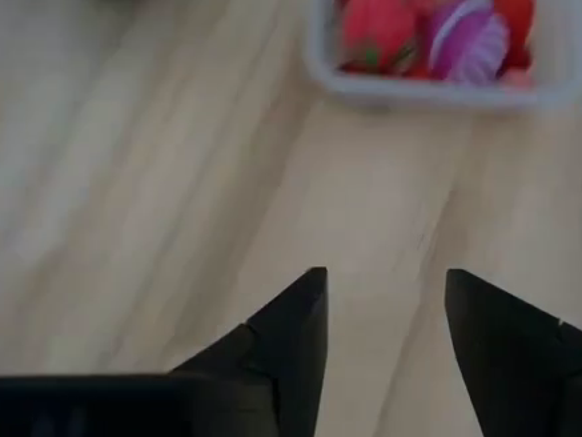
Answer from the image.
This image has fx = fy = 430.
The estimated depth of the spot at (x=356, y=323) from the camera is 272 millimetres.
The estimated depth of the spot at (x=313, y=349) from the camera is 84 millimetres.
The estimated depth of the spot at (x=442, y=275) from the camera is 274 millimetres.
